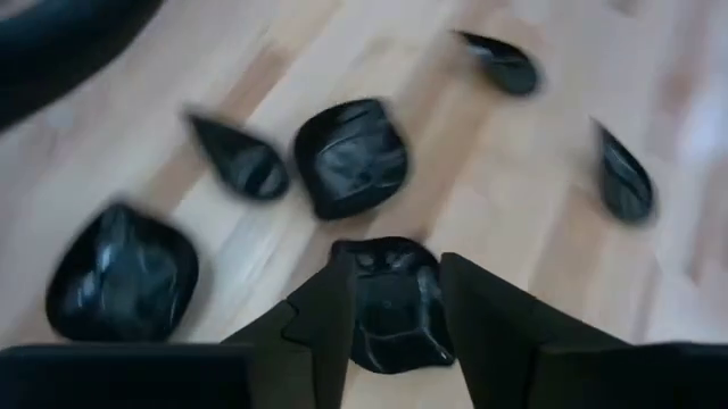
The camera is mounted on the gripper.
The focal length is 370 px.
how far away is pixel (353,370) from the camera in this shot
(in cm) about 26.3 centimeters
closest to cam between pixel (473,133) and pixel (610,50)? pixel (473,133)
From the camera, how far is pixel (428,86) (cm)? about 34.1 centimeters
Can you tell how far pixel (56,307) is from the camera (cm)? about 24.6 centimeters
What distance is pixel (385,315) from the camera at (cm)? about 25.1 centimeters
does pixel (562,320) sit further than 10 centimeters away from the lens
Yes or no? no
